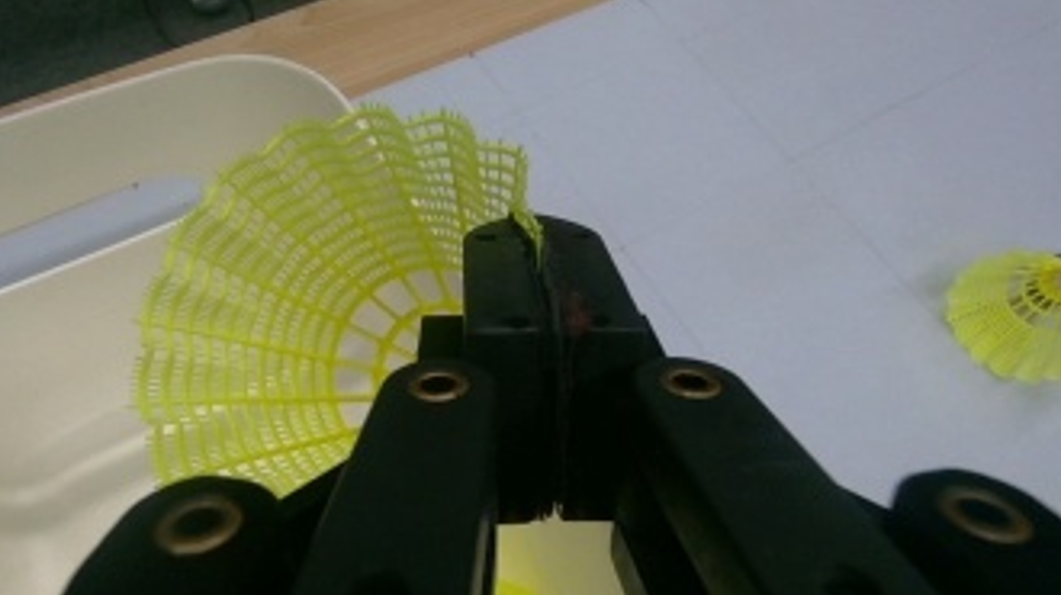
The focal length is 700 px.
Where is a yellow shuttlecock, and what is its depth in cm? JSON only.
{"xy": [1027, 310], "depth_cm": 35.6}
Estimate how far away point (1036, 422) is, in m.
0.336
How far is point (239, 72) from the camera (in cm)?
20.5
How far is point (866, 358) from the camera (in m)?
0.344
